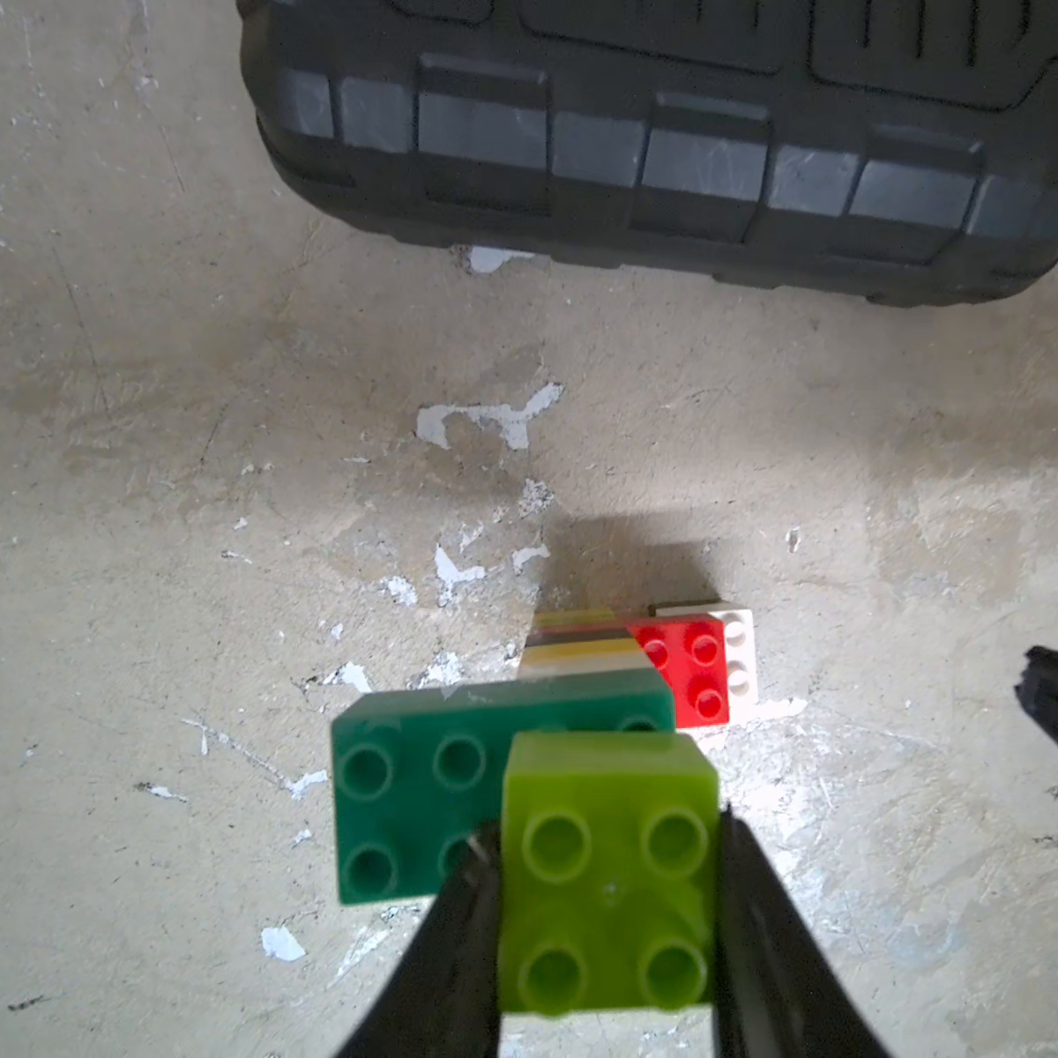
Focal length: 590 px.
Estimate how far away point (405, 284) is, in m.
0.24
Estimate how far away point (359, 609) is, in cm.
23.6
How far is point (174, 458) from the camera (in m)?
0.23
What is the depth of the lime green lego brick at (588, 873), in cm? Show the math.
Real size ≈ 2.9 cm
Edge pixels: (503, 871), (714, 877)
Apparent size = √((714 - 503)² + (877 - 871)²) = 211 px
Distance = focal length × real size / apparent size = 590 × 2.9 / 211 = 8.1 cm
